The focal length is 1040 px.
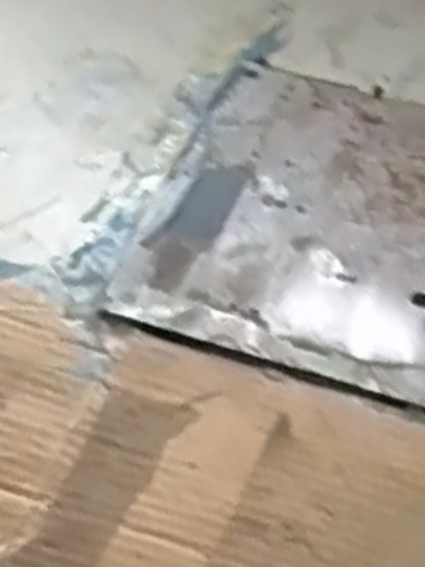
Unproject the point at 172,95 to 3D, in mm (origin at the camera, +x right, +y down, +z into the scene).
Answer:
(-26, -123, 693)

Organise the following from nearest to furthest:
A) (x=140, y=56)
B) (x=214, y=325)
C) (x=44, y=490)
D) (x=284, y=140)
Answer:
(x=44, y=490) → (x=214, y=325) → (x=284, y=140) → (x=140, y=56)

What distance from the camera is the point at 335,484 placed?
492 mm

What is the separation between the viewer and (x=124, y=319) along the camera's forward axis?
0.555 meters

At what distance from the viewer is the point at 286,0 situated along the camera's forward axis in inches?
30.78

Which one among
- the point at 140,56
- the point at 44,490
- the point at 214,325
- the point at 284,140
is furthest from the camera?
the point at 140,56

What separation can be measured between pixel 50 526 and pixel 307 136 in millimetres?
297

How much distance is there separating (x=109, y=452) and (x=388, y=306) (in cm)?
17.0

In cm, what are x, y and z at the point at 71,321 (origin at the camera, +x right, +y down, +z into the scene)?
(-7.4, 2.0, 55.8)

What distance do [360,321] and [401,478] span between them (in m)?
0.094

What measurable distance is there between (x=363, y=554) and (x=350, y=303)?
0.146 meters

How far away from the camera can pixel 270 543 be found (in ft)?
1.555

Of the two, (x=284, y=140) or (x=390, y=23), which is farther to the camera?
(x=390, y=23)

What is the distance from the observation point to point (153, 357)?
1.785 feet

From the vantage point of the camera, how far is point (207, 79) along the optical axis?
69.3cm

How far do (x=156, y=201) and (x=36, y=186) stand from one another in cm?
7.2

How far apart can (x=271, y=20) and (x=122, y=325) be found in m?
0.308

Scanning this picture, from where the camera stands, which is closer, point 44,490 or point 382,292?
point 44,490

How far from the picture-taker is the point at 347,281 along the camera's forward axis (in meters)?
0.573

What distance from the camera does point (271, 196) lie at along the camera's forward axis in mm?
614

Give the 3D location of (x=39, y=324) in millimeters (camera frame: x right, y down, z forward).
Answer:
(-90, 22, 557)

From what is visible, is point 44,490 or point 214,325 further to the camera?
point 214,325

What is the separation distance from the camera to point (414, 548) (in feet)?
1.547
